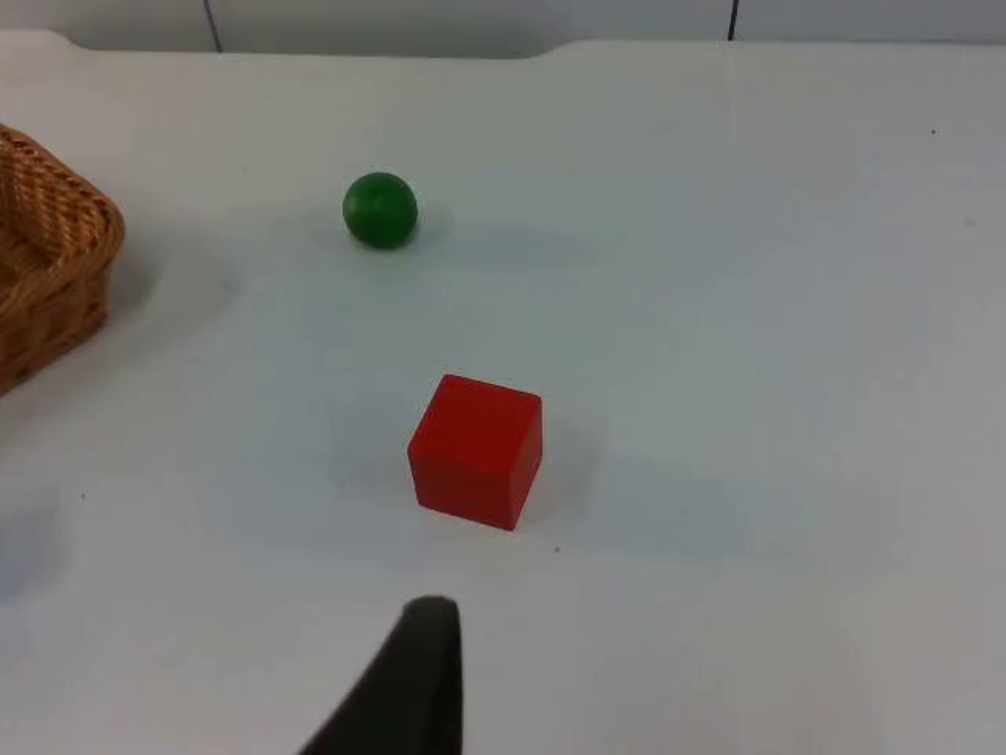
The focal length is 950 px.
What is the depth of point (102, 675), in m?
0.417
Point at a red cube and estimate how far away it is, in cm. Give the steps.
Location: (477, 441)
Opposite edges: (457, 514), (493, 385)
Size in the image = sqrt((493 - 457)**2 + (514 - 385)**2) = 134 px
Actual size ~ 6.4 cm
Distance from the camera = focal length * actual size / size in the image = 950 * 6.4 / 134 = 45.4 cm
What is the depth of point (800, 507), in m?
0.459
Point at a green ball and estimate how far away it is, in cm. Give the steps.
Location: (379, 205)
Opposite edges: (343, 210), (417, 210)
Size in the image = 417 - 343 = 74 px
Actual size ~ 4.4 cm
Distance from the camera = focal length * actual size / size in the image = 950 * 4.4 / 74 = 56.5 cm
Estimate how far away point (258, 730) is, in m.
0.399
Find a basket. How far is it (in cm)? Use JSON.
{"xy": [60, 227], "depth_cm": 55.5}
